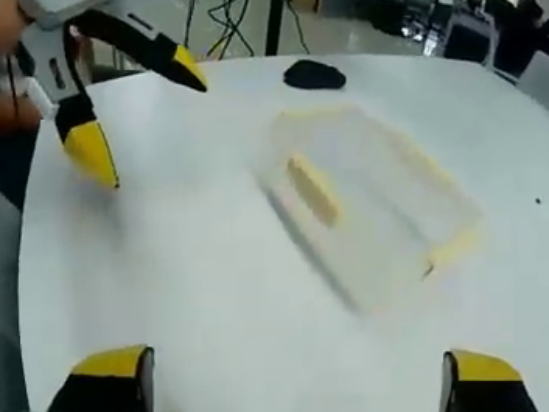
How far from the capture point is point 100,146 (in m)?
0.19

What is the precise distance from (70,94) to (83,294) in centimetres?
14.5

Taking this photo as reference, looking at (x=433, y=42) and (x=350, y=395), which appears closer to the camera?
(x=350, y=395)

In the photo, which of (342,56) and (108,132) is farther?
(342,56)

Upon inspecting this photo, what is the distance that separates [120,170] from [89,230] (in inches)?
3.33

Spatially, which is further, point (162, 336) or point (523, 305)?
point (523, 305)

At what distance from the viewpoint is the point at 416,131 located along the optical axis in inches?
17.30

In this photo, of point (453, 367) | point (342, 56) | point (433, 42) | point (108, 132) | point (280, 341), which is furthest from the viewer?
point (433, 42)

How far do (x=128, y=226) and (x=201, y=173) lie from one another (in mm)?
94

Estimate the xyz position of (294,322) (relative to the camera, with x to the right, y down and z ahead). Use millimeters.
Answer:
(14, 83, 221)

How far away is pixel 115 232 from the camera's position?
25.9 cm

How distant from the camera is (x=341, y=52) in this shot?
9.580 feet

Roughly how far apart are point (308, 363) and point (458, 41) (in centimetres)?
427.5

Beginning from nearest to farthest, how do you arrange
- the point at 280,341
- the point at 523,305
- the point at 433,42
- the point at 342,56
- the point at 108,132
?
the point at 280,341, the point at 523,305, the point at 108,132, the point at 342,56, the point at 433,42

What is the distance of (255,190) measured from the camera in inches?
12.33

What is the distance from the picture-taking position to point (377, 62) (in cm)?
64.4

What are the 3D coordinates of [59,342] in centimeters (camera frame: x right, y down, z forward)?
(-15.4, 9.9, 18.2)

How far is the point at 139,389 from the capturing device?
7.9cm

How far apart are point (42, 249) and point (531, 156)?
0.71 meters

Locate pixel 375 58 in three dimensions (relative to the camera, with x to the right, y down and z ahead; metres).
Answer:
(0.229, -0.337, 0.667)

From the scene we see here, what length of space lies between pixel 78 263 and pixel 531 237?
0.47 metres

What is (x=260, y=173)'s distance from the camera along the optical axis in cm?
33.3

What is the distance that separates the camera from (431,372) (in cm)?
19.5
